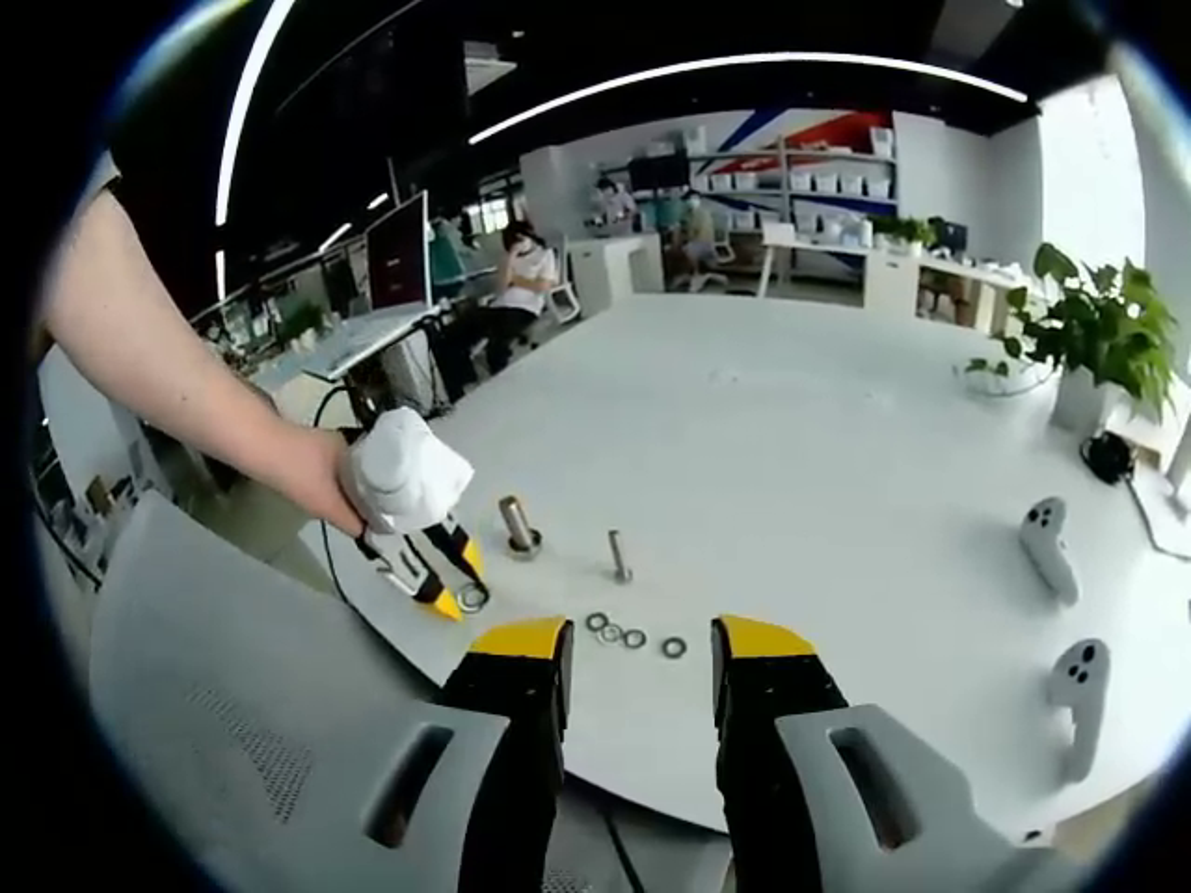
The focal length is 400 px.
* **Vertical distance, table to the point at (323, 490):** 17.1cm
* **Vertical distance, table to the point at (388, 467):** 18.6cm
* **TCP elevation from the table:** 16.4cm
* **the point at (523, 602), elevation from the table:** 0.0cm
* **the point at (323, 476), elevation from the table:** 17.9cm
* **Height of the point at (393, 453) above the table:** 19.2cm
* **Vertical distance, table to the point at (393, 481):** 18.0cm
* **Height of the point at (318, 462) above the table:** 18.8cm
